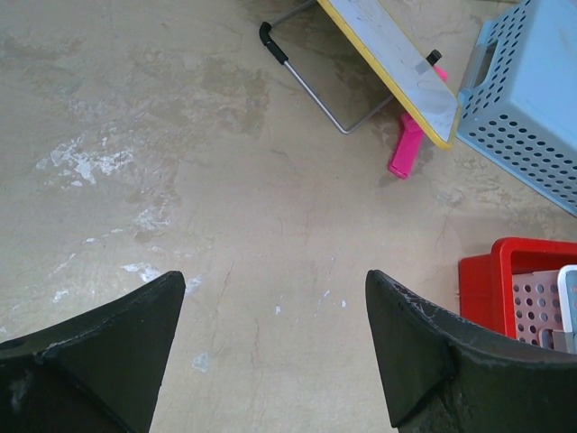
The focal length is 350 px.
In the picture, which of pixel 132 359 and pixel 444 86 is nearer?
pixel 132 359

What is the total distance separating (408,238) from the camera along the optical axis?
1.334 ft

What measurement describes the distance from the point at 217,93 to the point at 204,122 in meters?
0.036

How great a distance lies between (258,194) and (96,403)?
0.951 ft

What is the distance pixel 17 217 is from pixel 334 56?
1.198ft

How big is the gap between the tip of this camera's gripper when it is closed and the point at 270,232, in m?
0.212

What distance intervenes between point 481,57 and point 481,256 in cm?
28.7

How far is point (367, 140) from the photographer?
412mm

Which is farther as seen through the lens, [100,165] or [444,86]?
[444,86]

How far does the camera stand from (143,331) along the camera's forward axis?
0.106 meters

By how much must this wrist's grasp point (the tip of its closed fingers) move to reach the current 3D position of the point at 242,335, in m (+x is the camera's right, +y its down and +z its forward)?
(-0.039, 0.085, 0.185)

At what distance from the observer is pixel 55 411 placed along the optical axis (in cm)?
6.6

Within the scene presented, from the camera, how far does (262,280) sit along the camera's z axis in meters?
0.348

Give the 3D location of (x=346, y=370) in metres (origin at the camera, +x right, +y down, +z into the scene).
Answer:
(0.055, 0.154, 0.358)

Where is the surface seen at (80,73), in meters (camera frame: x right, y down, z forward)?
(-0.202, -0.139, 0.330)

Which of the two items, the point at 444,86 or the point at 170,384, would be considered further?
the point at 444,86

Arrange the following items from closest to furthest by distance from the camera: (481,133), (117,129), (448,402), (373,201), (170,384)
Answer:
(448,402) < (170,384) < (117,129) < (373,201) < (481,133)

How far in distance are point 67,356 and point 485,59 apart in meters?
0.562

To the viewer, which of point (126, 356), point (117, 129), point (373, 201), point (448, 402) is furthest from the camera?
point (373, 201)

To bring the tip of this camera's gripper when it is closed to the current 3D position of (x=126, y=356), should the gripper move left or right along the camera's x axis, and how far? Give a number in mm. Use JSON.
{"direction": "left", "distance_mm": 37}

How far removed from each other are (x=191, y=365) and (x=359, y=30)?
0.320 metres

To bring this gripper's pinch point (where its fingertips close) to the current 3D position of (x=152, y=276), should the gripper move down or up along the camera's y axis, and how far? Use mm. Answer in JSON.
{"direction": "down", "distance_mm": 27}

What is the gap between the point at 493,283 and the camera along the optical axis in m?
0.350

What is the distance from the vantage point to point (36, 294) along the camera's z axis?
28.9 cm

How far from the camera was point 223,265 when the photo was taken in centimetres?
33.9

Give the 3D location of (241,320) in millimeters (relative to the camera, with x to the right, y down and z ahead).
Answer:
(-50, 97, 335)

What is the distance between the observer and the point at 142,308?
0.346 ft
